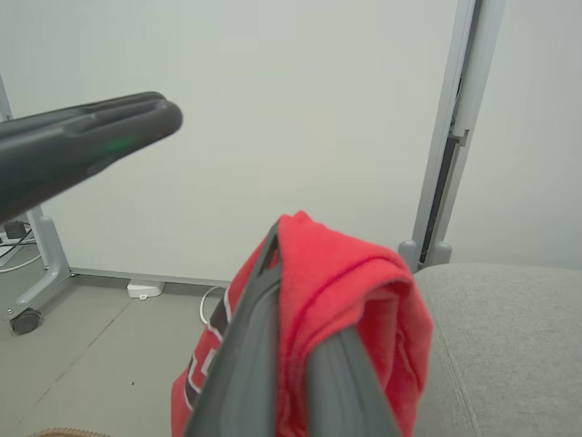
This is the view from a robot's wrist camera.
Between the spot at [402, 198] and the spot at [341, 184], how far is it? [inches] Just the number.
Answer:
5.5
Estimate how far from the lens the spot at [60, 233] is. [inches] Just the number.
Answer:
32.0
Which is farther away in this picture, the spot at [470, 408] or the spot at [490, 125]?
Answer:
spot at [490, 125]
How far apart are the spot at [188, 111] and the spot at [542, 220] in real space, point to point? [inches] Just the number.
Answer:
31.9
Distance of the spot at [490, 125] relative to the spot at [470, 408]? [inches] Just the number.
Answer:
21.0
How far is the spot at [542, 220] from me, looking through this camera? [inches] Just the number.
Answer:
25.1
